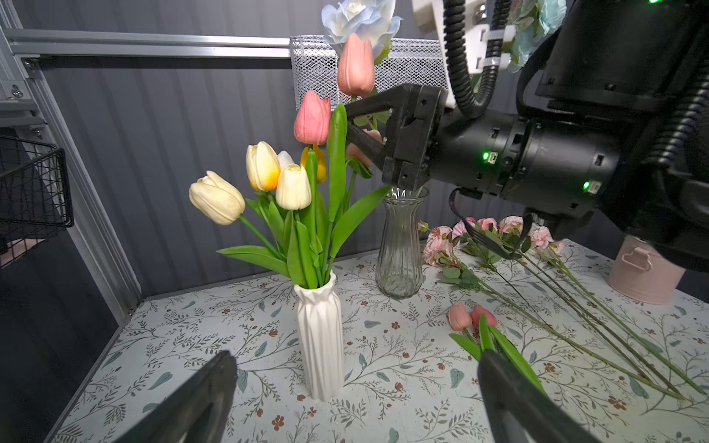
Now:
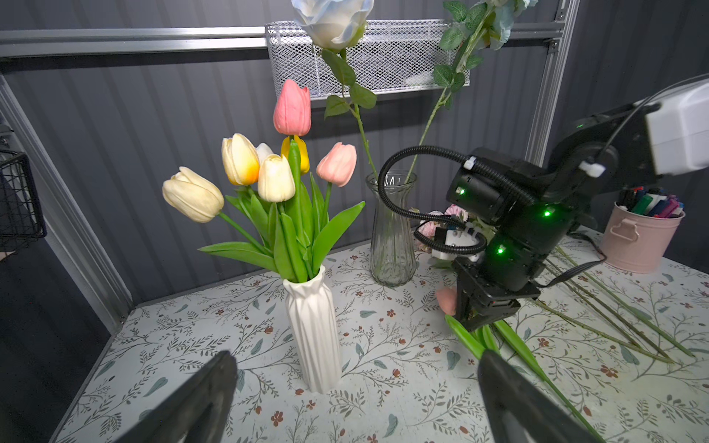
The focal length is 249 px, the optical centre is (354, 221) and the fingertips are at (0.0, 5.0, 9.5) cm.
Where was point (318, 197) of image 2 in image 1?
[332, 206]
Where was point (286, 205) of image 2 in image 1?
[302, 213]
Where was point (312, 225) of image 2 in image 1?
[325, 233]
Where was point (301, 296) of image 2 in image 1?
[310, 302]
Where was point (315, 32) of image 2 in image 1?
[343, 49]
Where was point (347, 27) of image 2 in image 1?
[374, 46]
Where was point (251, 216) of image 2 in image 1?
[269, 220]
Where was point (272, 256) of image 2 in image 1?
[285, 261]
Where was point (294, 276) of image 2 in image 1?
[305, 282]
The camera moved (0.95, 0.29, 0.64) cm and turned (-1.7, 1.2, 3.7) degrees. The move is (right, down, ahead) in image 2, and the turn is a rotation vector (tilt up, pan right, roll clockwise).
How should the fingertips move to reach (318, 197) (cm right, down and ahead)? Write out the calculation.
In image 1: (332, 206)
Lens distortion: small, but non-square pixels can throw off triangulation
Depth by eye: about 28.5 cm
Right of the camera: about -4.1 cm
Down from the camera: about -2.5 cm
Offset = (right, down, depth) - fingertips = (-4.1, -2.5, 28.5) - (0.0, 5.0, 9.5) = (-4.1, -7.5, 19.0) cm
Between the fingers? no
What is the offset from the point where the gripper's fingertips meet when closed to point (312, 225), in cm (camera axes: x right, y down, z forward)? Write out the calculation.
In image 1: (325, 233)
Lens distortion: small
With the camera's turn undone = (325, 233) rotated by (1.7, -1.2, -3.7) degrees = (320, 228)
Parallax in x = 320 - 312 = 8 px, too small to triangulate
Depth by eye: about 28.2 cm
Right of the camera = (x - centre x) * depth / focal length = (312 - 354) * 28.2 / 249 = -4.8 cm
Down from the camera = (y - centre y) * depth / focal length = (225 - 221) * 28.2 / 249 = 0.5 cm
Offset = (right, down, depth) - fingertips = (-4.8, 0.5, 28.2) - (0.0, 5.0, 9.5) = (-4.8, -4.5, 18.7) cm
Between the fingers? no
